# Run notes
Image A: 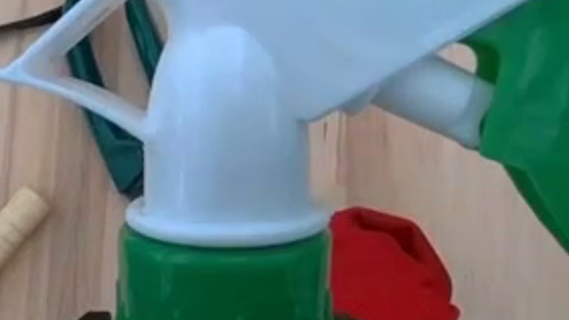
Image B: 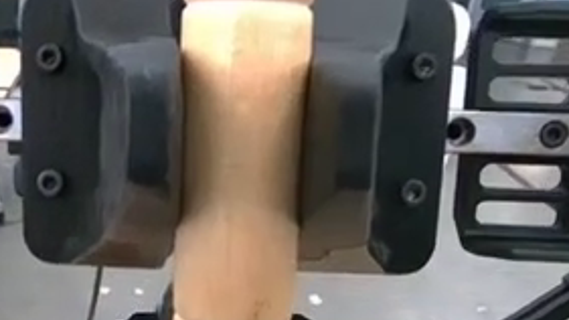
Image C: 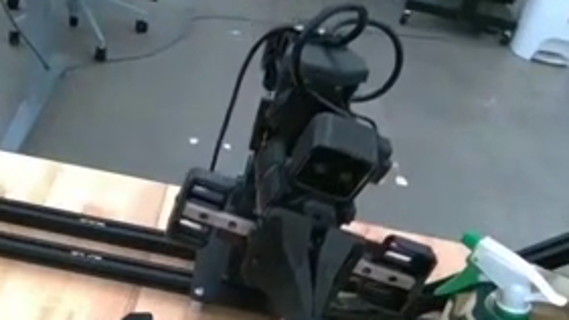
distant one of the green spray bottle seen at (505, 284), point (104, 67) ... point (104, 67)
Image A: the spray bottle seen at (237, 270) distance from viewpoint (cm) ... 8.4
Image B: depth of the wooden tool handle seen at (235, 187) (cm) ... 8.6
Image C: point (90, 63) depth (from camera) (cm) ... 279.3
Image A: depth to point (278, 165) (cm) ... 8.5
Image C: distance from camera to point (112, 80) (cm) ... 272.7
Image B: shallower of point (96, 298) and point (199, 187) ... point (199, 187)
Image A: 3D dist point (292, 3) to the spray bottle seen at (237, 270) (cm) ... 3.3
